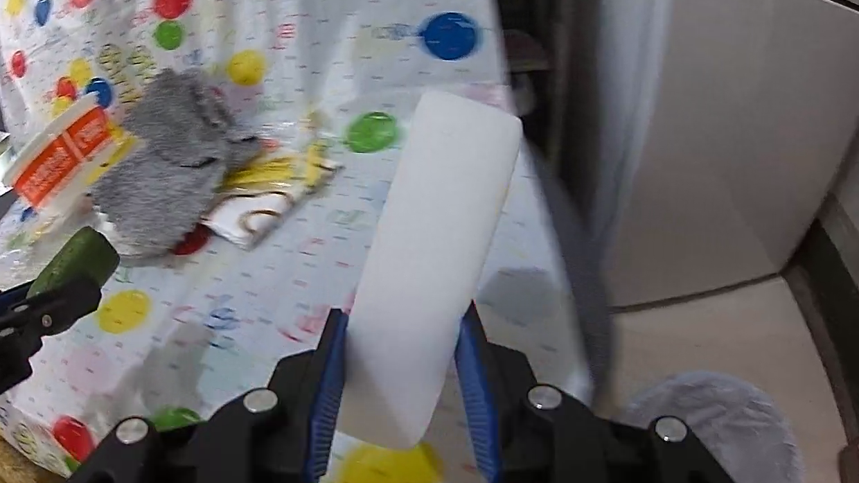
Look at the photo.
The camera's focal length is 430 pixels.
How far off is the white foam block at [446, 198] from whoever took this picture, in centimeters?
Somewhere near 11.3 centimeters.
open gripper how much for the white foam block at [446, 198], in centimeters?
roughly 3.0 centimeters
